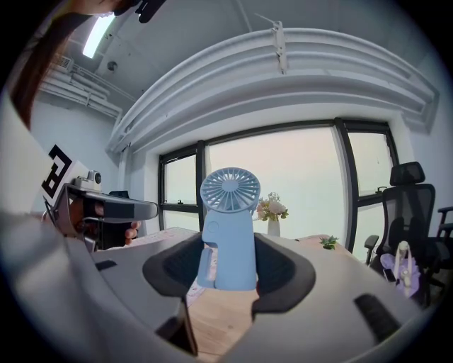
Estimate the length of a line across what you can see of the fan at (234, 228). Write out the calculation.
Actual span ≈ 4.6 cm
Edge pixels: (203, 228), (253, 229)
Span in the image = √((253 − 203)² + (229 − 228)²) = 50 px
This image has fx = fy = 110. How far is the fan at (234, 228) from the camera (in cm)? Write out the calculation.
Depth = focal length × actual span / span in the image = 110 × 4.6 / 50 = 10.1 cm
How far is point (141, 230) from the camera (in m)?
1.408
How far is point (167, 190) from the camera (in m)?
1.695
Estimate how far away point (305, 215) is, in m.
0.915
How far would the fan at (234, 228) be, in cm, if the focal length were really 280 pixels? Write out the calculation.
Depth = focal length × actual span / span in the image = 280 × 4.6 / 50 = 25.8 cm
